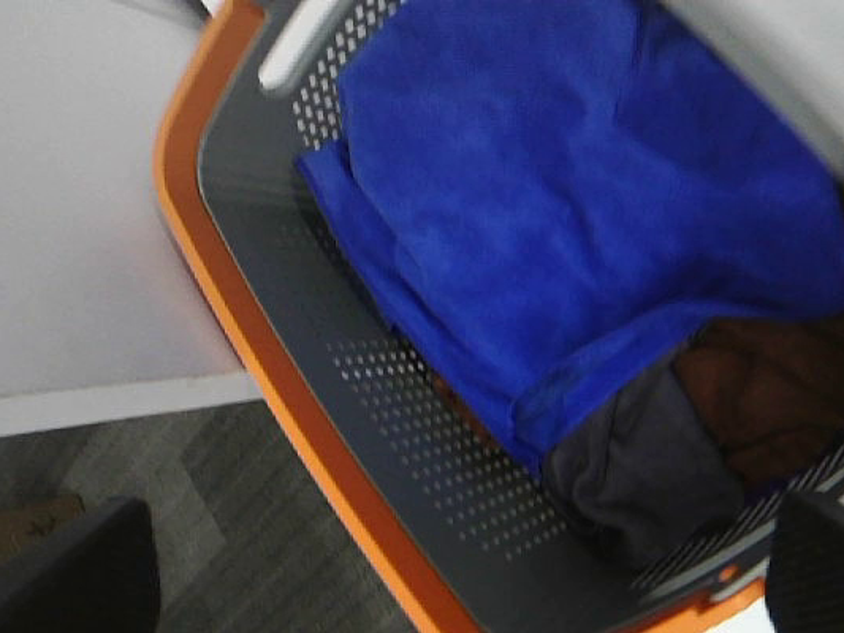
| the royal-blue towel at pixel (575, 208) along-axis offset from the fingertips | 0.302 metres. |
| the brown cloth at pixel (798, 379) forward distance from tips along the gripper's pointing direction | 0.243 metres. |
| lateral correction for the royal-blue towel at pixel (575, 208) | Right. |
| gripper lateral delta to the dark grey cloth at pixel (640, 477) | Right 0.094 metres. |
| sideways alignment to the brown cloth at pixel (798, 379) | Right 0.165 metres. |
